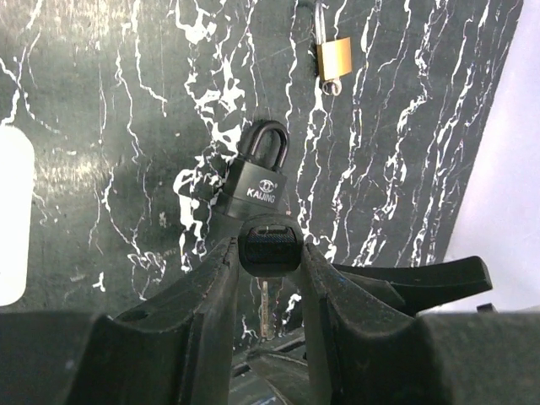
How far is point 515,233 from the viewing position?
0.60 meters

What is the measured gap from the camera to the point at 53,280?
252 millimetres

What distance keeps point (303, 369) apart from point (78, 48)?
0.22m

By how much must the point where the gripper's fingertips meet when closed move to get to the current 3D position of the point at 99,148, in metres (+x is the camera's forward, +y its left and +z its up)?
(0.092, 0.112, 0.055)

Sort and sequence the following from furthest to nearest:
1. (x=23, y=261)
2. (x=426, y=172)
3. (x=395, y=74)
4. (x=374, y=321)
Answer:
(x=426, y=172), (x=395, y=74), (x=23, y=261), (x=374, y=321)

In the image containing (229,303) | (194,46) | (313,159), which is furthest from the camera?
(313,159)

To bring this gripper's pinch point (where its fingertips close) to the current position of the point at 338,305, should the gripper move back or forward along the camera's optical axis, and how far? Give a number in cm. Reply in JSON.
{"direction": "back", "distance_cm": 6.8}

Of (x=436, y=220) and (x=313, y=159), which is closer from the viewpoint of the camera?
(x=313, y=159)

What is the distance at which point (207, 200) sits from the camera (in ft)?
1.01

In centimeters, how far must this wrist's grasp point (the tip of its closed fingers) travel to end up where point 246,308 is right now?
25.4

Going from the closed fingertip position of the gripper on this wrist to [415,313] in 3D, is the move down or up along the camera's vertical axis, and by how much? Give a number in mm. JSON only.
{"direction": "down", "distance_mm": 49}

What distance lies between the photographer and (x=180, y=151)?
10.96 inches

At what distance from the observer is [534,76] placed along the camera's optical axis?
21.89 inches

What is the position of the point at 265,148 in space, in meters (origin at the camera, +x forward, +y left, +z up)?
(0.327, 0.004, 0.049)

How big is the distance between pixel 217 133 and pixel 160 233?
0.09 metres

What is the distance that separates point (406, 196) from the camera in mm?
510

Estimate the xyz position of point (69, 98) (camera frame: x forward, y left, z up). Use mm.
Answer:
(222, 121, 63)

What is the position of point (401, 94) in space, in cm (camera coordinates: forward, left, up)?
(42.3, -15.3, 12.6)

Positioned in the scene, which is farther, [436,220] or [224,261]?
[436,220]

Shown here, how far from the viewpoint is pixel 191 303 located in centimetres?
8.4

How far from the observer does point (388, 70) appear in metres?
0.40

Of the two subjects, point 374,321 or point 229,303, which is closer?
point 374,321

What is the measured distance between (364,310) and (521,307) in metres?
0.69

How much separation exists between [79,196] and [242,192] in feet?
0.39

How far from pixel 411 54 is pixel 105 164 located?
34.7 centimetres

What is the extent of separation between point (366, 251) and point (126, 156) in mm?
346

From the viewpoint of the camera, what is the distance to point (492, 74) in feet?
1.81
